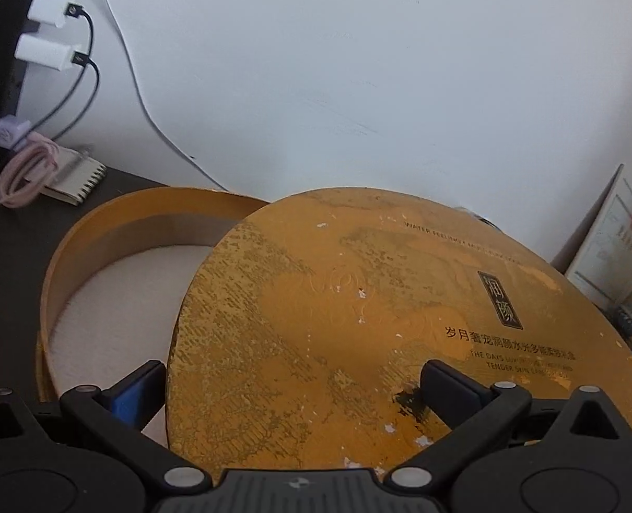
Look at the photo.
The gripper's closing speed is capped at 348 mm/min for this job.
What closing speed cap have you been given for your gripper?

The cap is 348 mm/min.

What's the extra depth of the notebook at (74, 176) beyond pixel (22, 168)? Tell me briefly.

The notebook at (74, 176) sits 56 mm further back.

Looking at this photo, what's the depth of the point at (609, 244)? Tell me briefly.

729 mm.

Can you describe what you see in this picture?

A gripper is in front of a round gold box and its large printed lid on a dark surface, with a pale wall, cables and a small notebook behind.

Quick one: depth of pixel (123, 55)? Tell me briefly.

About 391 mm.

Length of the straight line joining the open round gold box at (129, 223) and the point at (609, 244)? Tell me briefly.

Roughly 957 mm.

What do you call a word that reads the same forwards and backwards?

A palindrome

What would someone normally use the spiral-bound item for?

It is normally used for writing notes.

